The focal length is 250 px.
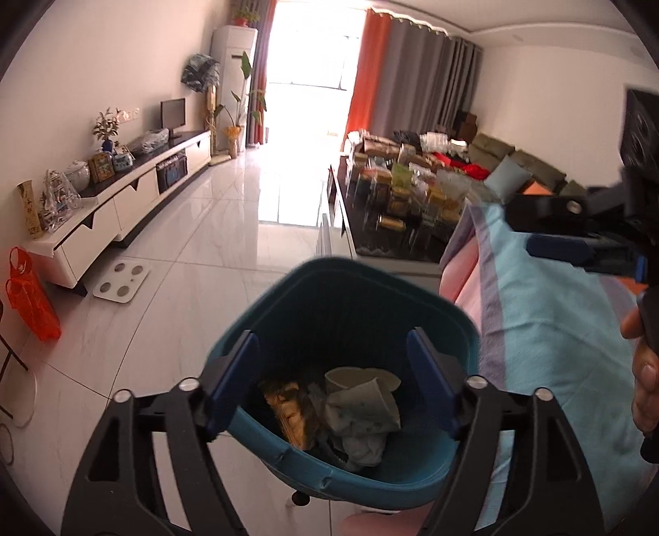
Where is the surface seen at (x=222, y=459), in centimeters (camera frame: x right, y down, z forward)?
(-31.6, 55.3, 53.2)

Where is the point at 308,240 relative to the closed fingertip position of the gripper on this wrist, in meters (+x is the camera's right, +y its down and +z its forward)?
(-0.151, -0.227, 1.565)

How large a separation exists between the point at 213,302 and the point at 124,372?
559mm

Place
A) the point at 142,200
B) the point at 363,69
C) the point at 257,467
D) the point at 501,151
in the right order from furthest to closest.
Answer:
the point at 363,69 → the point at 501,151 → the point at 142,200 → the point at 257,467

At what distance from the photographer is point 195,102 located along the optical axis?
2632mm

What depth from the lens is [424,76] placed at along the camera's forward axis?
323.4 centimetres

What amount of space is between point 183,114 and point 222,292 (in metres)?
2.582

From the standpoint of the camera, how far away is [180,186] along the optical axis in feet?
6.993

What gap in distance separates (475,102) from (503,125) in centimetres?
112.1

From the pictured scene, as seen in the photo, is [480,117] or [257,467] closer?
[257,467]

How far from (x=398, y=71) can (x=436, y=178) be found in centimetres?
359.9

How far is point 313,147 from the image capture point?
3.905m

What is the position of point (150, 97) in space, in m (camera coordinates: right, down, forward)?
(-1.859, -1.774, 1.633)

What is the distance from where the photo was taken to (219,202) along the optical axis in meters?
2.028

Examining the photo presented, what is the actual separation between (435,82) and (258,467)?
5214 mm

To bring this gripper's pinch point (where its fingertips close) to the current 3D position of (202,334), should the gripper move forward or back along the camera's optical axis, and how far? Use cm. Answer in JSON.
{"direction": "forward", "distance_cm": 83.1}

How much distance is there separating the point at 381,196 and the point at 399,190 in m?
0.097

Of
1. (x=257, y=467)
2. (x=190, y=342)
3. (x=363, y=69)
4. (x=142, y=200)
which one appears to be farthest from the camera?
(x=363, y=69)

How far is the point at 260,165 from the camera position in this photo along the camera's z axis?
298.2 cm

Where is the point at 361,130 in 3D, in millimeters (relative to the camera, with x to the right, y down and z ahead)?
(479, -2170, 3516)

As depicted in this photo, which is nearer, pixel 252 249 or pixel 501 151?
pixel 252 249

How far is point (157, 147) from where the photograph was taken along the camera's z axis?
1805mm

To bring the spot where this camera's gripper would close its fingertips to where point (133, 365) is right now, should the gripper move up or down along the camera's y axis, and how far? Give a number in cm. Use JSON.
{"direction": "down", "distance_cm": 35.5}

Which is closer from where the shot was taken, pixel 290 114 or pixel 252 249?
pixel 252 249

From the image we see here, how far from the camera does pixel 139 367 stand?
0.749m

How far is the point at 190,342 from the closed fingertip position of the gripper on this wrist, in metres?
1.016

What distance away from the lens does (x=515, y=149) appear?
2.400 meters
